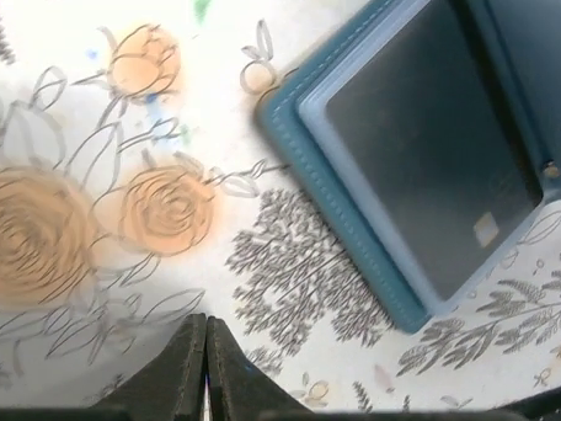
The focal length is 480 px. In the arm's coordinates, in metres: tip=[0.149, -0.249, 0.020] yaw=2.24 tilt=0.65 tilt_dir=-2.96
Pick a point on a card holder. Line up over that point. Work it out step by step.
Card holder: pixel (522, 8)
Spot straight below the gripper: (199, 321)
Offset right in the picture ≈ 0.075 m
Offset up in the picture ≈ 0.090 m
Picture right, in the arm's axes = (cos(yaw), sin(yaw)) = (cos(2.24), sin(2.24)) = (-0.620, 0.784)
Picture up, in the arm's axes = (-sin(yaw), cos(yaw)) = (-0.784, -0.620)
Move = offset right · picture right + offset up · picture up = 0.075 · (-0.620, 0.784) + 0.090 · (-0.784, -0.620) = (-0.117, 0.003) m
Target = tip + move = (0.149, -0.249) + (-0.117, 0.003) = (0.032, -0.246) m
Length of the move = √((-0.117)² + 0.003²) = 0.117 m
Lined up already (within 0.02 m)? 0.117 ≥ 0.02, so no
